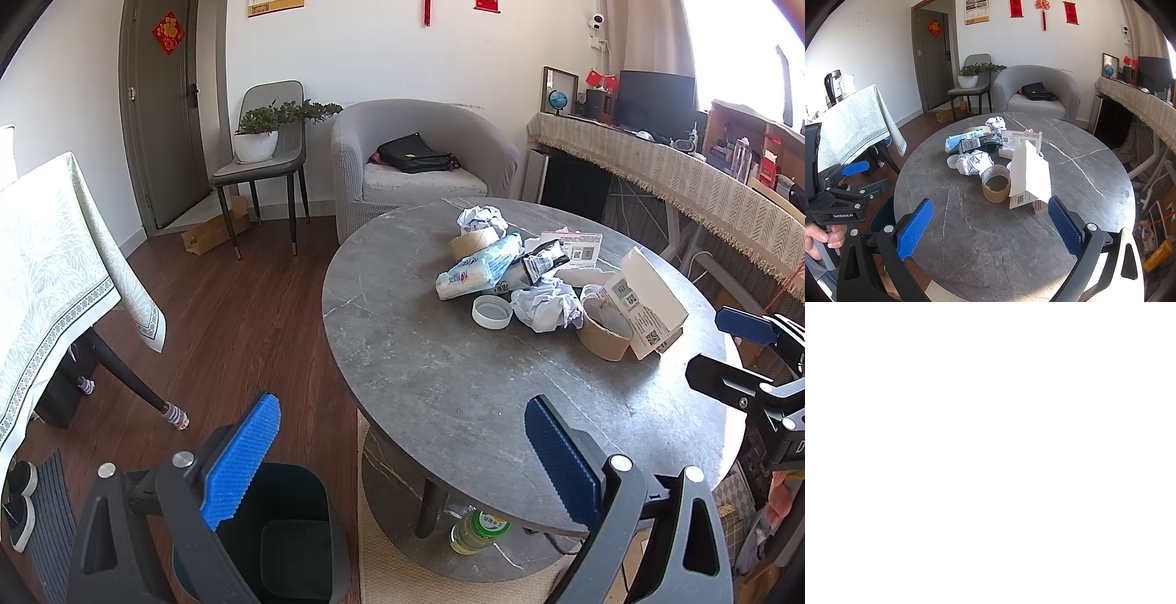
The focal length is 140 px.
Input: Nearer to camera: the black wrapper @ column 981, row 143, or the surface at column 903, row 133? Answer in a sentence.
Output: The black wrapper @ column 981, row 143 sits closer.
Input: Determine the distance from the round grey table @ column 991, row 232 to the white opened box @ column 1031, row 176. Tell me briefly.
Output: Roughly 8.1 cm.
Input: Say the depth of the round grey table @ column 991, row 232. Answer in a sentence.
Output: The camera is 15.3 cm from the round grey table @ column 991, row 232.
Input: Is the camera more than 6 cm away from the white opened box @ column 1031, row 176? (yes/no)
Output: Yes.
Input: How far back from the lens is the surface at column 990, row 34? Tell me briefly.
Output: Maybe 122.2 cm.
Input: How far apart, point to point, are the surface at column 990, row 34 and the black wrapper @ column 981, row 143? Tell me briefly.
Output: Looks like 172.3 cm.
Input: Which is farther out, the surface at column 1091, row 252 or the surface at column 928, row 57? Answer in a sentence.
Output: I think the surface at column 928, row 57.
